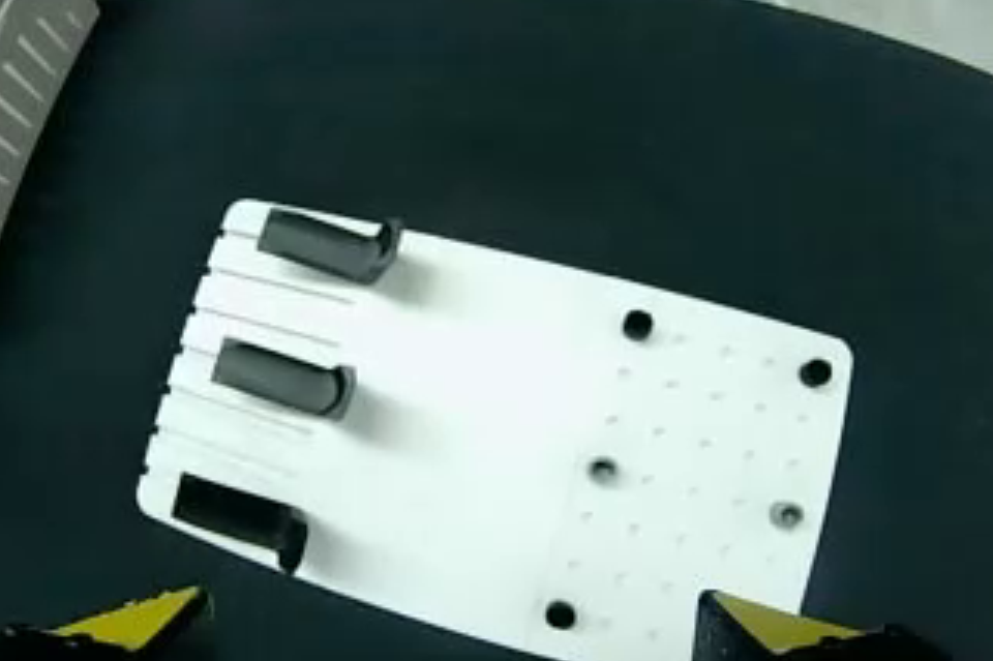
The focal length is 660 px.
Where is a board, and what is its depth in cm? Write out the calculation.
Position in the image: (504, 442)
Endpoints: (449, 631), (541, 261)
Size in the image = sqrt((541 - 449)^2 + (631 - 261)^2) = 381 px
Physical size: about 16.0 cm
Depth = focal length * physical size / size in the image = 660 * 16.0 / 381 = 27.7 cm
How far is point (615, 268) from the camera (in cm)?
28.0
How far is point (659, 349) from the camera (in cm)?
26.2
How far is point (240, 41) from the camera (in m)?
0.341
